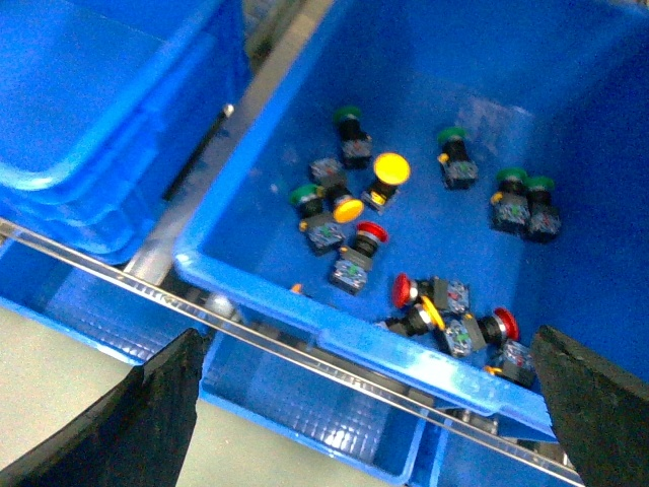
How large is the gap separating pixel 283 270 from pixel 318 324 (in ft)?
0.64

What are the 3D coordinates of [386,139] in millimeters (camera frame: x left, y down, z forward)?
(-82, -141, 522)

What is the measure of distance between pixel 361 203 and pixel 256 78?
0.22 meters

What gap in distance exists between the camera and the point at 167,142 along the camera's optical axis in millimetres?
377

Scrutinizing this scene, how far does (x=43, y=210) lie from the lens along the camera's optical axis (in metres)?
0.30

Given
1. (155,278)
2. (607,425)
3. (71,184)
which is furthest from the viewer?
(155,278)

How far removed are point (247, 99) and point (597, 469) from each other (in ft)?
1.63

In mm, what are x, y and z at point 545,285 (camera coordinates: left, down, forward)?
(-246, 41, 447)

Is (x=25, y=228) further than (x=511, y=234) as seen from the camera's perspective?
No

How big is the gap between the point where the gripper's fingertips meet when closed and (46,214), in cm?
30.3

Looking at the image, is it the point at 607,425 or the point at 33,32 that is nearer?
the point at 607,425

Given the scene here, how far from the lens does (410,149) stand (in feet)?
1.71

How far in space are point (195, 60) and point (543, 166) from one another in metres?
0.45

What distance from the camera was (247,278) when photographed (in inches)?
9.77

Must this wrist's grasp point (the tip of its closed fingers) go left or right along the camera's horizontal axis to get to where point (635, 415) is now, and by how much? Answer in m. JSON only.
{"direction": "right", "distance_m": 0.047}

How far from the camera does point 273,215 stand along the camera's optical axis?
0.41 m

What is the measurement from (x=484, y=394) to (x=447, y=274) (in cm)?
22.7

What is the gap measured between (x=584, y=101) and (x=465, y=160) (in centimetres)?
18.0

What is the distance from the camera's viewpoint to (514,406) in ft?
0.76

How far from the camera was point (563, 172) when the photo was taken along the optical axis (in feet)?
1.67

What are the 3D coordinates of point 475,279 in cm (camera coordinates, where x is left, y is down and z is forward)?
(-16.9, 3.4, 45.0)

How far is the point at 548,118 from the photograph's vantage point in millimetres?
562

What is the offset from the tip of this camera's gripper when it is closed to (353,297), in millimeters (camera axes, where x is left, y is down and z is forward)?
(-22, 30, 321)

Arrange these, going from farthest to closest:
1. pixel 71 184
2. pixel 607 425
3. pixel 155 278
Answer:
pixel 155 278 → pixel 71 184 → pixel 607 425

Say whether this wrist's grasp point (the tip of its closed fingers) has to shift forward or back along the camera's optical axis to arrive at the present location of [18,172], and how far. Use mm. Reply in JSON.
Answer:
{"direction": "forward", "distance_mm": 166}

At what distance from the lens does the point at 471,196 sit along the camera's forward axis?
504mm
